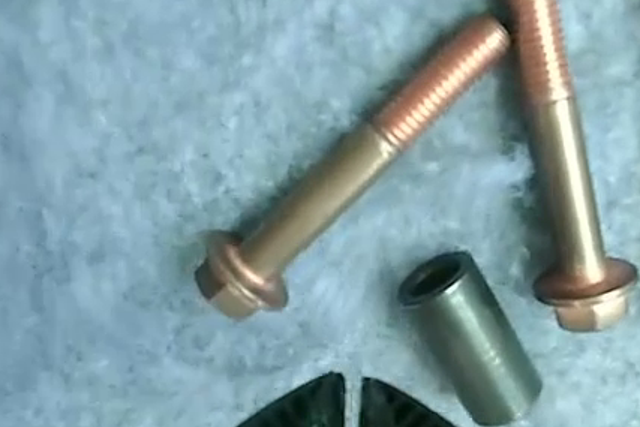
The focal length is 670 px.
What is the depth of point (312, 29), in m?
0.123
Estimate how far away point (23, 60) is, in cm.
12.4
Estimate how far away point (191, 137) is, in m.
0.130
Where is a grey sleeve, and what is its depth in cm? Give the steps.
Location: (469, 337)
Endpoints: (425, 263), (517, 420)
Apparent span = √((517 - 425)² + (420 - 263)²) = 182 px
True span ≈ 3.8 cm
Depth = focal length · true span / apparent span = 670 · 3.8 / 182 = 14.0 cm
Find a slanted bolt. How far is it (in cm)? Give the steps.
Location: (348, 179)
Endpoints: (217, 308), (469, 21)
Apparent span = √((469 - 217)² + (308 - 21)²) = 382 px
True span ≈ 7.1 cm
Depth = focal length · true span / apparent span = 670 · 7.1 / 382 = 12.5 cm
